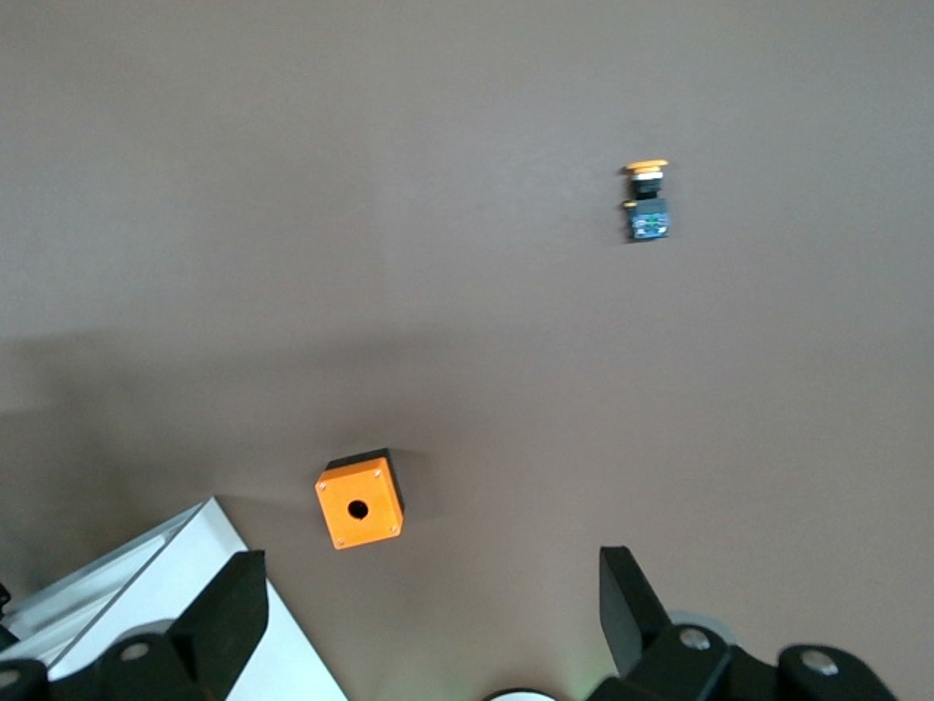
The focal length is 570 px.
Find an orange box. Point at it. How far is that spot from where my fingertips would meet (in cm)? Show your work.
Where the fingertips would meet: at (433, 558), depth ~ 16.4 cm
Orange box: at (358, 489), depth ~ 58.6 cm
Forward = object depth - fingertip depth = 58.6 - 16.4 = 42.2 cm
Right of the fingertips ~ -10.6 cm
Down from the fingertips ~ 8.3 cm
Straight-line distance = sqrt(forward**2 + right**2 + down**2) = sqrt(42.2**2 + (-10.6)**2 + 8.3**2) = 44.3 cm
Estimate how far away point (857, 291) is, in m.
0.613
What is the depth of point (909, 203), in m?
0.596
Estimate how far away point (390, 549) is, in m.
0.666
